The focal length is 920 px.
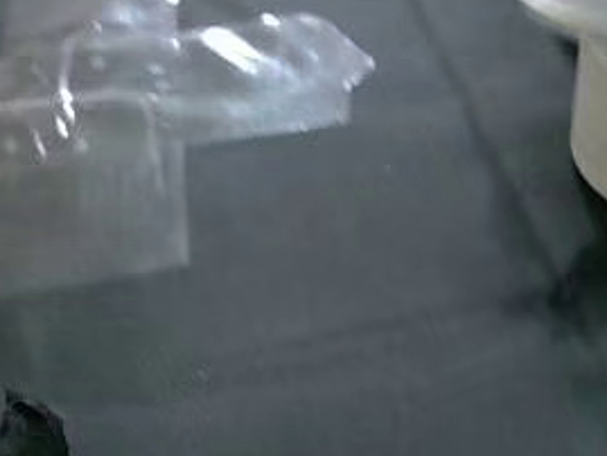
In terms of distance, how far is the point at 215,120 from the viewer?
252 mm

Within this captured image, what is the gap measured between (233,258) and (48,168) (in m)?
0.06

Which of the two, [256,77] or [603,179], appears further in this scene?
[256,77]

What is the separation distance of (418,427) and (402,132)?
91 millimetres

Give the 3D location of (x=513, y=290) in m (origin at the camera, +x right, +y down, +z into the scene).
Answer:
(0.045, 0.013, 0.196)

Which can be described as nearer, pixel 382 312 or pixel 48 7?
pixel 382 312

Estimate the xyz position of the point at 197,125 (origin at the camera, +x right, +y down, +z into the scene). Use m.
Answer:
(-0.029, -0.027, 0.251)

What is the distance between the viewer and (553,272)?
0.649 ft

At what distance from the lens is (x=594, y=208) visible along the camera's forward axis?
0.693ft

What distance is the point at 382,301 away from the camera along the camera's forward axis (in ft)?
0.65

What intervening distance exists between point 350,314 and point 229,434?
3.8 cm

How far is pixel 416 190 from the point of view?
8.76 inches

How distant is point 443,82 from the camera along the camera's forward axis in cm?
25.3

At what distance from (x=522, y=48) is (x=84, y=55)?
0.421 feet

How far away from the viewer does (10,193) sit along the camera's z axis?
0.778ft

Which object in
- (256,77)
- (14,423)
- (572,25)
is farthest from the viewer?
(256,77)

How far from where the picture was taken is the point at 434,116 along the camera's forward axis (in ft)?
0.80

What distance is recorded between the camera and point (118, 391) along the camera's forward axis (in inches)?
7.35

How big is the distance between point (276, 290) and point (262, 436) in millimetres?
39

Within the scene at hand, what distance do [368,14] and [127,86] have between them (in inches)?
2.96

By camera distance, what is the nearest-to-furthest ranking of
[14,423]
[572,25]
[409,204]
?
[14,423] → [572,25] → [409,204]

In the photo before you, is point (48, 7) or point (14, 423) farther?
point (48, 7)

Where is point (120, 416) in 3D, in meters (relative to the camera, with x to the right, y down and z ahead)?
(-0.037, 0.038, 0.182)
